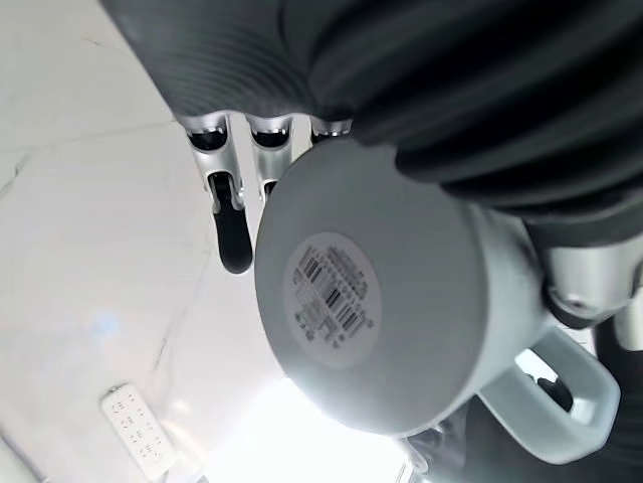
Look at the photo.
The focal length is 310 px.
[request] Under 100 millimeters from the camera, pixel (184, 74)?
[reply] Yes.
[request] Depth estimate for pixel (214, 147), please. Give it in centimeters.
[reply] About 11.8 centimeters.
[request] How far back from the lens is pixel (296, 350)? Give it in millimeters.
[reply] About 103 millimeters.
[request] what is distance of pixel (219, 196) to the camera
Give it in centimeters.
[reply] About 13.3 centimeters.
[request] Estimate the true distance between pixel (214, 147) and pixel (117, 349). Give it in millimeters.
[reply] About 738 millimeters.
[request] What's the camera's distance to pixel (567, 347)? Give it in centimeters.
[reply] About 10.3 centimeters.
